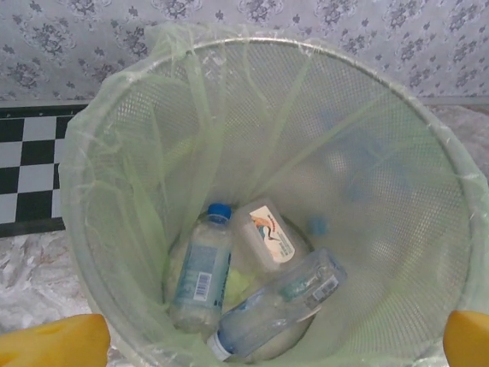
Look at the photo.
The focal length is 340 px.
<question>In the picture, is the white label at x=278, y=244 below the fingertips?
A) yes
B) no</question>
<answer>B) no</answer>
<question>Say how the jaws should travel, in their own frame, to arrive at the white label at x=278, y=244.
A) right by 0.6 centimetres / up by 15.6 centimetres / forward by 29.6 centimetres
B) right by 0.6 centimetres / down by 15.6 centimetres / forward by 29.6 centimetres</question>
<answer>B) right by 0.6 centimetres / down by 15.6 centimetres / forward by 29.6 centimetres</answer>
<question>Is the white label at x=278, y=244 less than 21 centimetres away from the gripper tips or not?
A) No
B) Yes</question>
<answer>A) No</answer>
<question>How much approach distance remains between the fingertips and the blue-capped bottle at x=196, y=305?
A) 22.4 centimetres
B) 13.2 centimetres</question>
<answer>A) 22.4 centimetres</answer>
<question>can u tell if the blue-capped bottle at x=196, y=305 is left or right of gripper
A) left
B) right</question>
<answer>A) left</answer>
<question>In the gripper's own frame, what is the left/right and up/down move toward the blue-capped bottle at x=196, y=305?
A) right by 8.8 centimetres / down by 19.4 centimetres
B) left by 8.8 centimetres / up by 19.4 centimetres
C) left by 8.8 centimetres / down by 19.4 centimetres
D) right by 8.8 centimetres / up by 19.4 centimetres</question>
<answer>C) left by 8.8 centimetres / down by 19.4 centimetres</answer>
